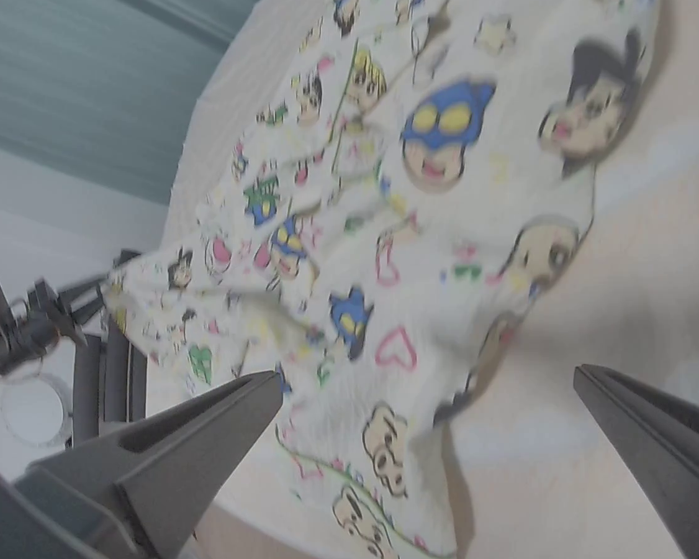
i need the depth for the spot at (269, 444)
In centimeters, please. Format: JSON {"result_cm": 26.0}
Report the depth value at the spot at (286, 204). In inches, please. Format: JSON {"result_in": 10.3}
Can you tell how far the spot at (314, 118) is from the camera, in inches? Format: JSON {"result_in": 9.8}
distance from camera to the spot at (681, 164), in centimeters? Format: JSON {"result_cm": 6.7}
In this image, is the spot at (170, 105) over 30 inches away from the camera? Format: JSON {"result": true}
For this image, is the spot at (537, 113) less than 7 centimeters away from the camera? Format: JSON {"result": false}
